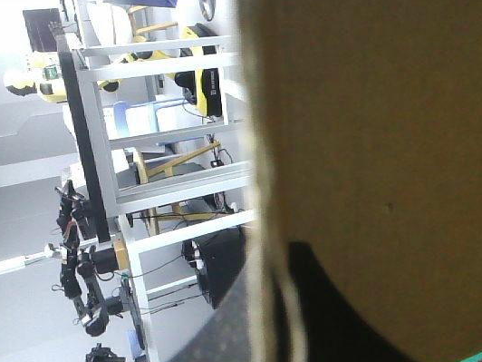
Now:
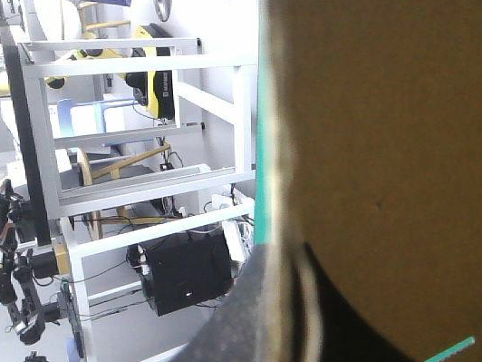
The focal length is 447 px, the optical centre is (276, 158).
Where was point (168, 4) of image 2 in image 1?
[212, 3]
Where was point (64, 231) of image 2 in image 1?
[123, 228]
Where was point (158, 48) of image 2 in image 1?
[204, 47]
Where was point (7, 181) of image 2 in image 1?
[69, 181]
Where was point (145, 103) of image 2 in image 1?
[194, 102]
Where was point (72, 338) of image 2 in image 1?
[133, 331]
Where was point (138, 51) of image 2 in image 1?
[185, 51]
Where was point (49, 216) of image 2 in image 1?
[107, 214]
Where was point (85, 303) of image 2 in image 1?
[144, 297]
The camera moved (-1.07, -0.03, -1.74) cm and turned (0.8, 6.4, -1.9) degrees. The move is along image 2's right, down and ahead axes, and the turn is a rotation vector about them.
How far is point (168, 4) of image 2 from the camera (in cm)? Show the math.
Same point in image 1: (212, 3)
Lens distortion: small
Corrected for the turn = (212, 3) rotated by (-0.8, -6.4, 1.9) degrees = (166, 4)
Shift in x = 166 - 168 = -2 px, too small to triangulate
Depth by eye ~ 342.8 cm
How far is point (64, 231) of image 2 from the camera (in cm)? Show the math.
Same point in image 1: (123, 228)
Lens distortion: small
Corrected for the turn = (123, 228) rotated by (-0.8, -6.4, 1.9) degrees = (62, 232)
Shift in x = 62 - 64 = -2 px, too small to triangulate
Depth by eye ~ 214.1 cm
